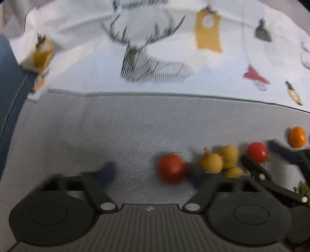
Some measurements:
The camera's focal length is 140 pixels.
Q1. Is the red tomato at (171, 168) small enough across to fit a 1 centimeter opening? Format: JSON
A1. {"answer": false}

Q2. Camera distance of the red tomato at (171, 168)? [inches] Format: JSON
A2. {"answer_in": 5.6}

